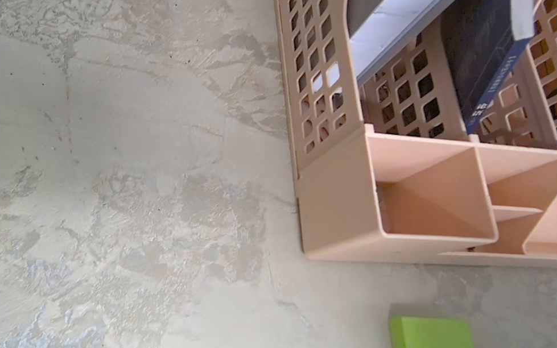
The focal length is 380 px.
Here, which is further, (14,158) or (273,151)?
(273,151)

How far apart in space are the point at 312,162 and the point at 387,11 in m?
0.11

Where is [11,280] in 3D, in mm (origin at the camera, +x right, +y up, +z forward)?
(-182, -69, 221)

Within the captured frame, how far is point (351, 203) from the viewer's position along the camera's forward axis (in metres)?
0.28

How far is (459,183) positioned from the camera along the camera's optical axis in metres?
0.31

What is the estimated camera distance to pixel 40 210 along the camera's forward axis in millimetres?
245

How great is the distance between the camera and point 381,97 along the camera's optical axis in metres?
0.39

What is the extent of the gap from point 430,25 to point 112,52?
252 millimetres

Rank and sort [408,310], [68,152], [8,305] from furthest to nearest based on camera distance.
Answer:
[408,310], [68,152], [8,305]

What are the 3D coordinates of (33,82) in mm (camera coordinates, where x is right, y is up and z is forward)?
(-197, 71, 274)

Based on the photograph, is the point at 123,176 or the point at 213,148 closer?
the point at 123,176

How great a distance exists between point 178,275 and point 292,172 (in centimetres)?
13.2

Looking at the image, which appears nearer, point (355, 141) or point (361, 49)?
point (355, 141)

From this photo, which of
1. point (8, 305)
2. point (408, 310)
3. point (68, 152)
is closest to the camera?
point (8, 305)

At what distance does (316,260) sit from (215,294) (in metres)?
0.09

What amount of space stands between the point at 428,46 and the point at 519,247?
165 millimetres

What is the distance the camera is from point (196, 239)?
11.44 inches

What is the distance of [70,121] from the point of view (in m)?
0.28

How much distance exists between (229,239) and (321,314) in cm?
9.0

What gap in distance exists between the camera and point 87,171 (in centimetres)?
27.0

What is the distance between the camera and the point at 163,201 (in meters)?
0.29

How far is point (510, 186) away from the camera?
367 millimetres

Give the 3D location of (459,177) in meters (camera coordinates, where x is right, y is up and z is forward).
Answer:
(0.118, -0.004, 0.313)
